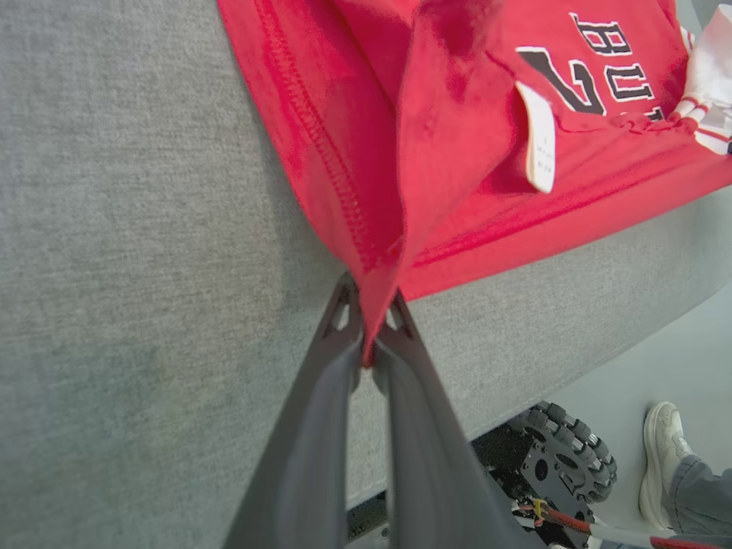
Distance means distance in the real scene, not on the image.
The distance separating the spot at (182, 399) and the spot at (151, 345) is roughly 1.9 centimeters.
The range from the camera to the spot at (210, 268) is 11.0 centimeters.
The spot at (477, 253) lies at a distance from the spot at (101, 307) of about 13.8 centimeters.
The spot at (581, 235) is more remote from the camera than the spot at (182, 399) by 9.5 centimeters.
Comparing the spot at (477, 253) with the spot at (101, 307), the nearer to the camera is the spot at (101, 307).
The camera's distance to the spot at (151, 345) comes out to 10.2 centimeters.
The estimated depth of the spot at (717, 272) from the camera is 37.2 centimeters.
